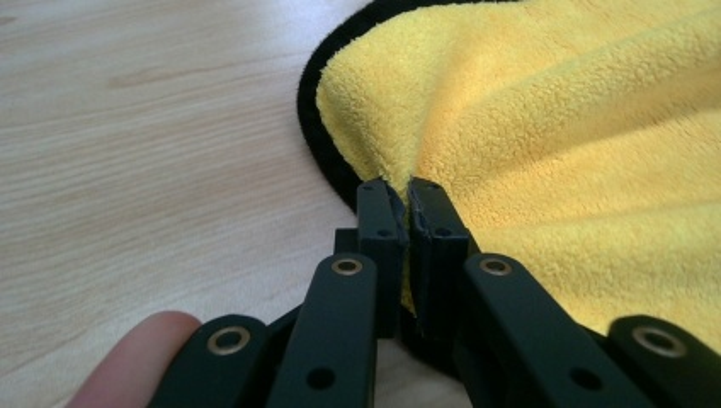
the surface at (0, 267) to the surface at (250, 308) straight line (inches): 2.9
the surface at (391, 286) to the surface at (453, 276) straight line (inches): 0.5
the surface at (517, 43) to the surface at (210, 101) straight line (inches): 4.9
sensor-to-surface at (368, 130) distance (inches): 4.1
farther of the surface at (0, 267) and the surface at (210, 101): surface at (210, 101)
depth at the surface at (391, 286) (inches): 3.0
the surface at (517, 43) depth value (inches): 5.8
